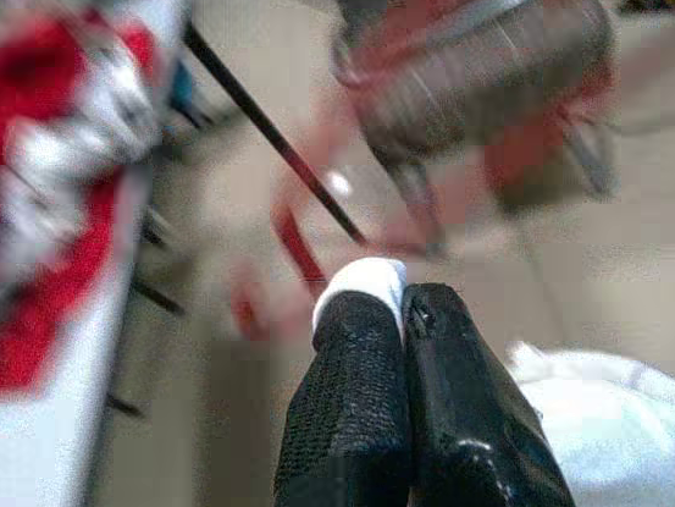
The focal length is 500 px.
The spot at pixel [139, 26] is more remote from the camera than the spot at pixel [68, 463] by 339 millimetres.
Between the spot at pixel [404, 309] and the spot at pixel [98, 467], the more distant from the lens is the spot at pixel [98, 467].
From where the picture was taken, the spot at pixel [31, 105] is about 485 millimetres away.
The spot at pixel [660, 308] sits 840 millimetres from the camera.
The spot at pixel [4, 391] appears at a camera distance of 382 millimetres.
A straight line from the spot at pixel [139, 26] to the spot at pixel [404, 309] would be 708 millimetres long.
